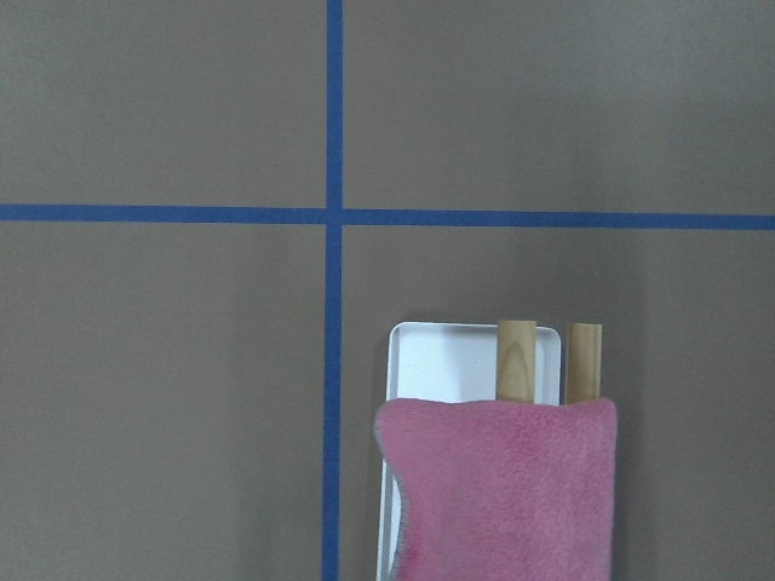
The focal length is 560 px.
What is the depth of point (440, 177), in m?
0.356
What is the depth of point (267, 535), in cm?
33.3
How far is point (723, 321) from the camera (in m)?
0.369
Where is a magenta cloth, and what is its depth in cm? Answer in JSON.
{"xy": [506, 483], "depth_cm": 20.9}
